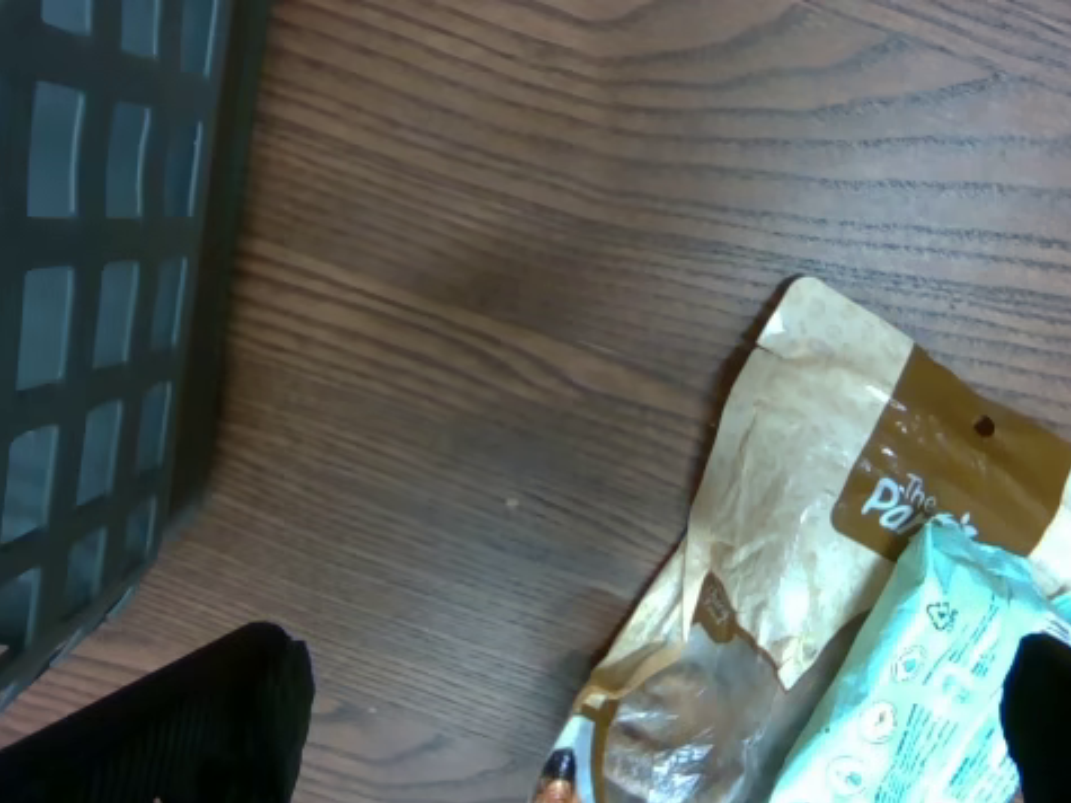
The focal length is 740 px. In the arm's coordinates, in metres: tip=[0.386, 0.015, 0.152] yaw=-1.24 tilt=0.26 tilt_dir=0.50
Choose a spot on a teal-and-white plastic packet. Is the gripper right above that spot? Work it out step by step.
Teal-and-white plastic packet: pixel (898, 752)
Where the gripper would land: (664, 416)
Error right in the picture ≈ 0.071 m
Error up in the picture ≈ -0.088 m
Picture right, in the arm's axes = (cos(yaw), sin(yaw)) = (cos(-1.24), sin(-1.24)) = (0.325, -0.946)
Picture up, in the arm's axes = (-sin(yaw), cos(yaw)) = (0.946, 0.325)
Move = error right · picture right + error up · picture up = 0.071 · (0.325, -0.946) + (-0.088) · (0.946, 0.325) = (-0.060, -0.096) m
Goal = tip + move = (0.386, 0.015) + (-0.060, -0.096) = (0.326, -0.081) m
Distance to move = √((-0.060)² + (-0.096)²) = 0.113 m
Lined up (within 0.02 m)? 0.113 ≥ 0.02, so no
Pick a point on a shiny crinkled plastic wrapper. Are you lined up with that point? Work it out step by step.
Shiny crinkled plastic wrapper: pixel (862, 449)
Where the gripper would land: (664, 416)
Error right in the picture ≈ 0.059 m
Error up in the picture ≈ -0.002 m
Picture right, in the arm's axes = (cos(yaw), sin(yaw)) = (cos(-1.24), sin(-1.24)) = (0.325, -0.946)
Picture up, in the arm's axes = (-sin(yaw), cos(yaw)) = (0.946, 0.325)
Move = error right · picture right + error up · picture up = 0.059 · (0.325, -0.946) + (-0.002) · (0.946, 0.325) = (0.017, -0.056) m
Goal = tip + move = (0.386, 0.015) + (0.017, -0.056) = (0.403, -0.041) m
Distance to move = √(0.017² + (-0.056)²) = 0.059 m
Lined up (within 0.02 m)? 0.059 ≥ 0.02, so no
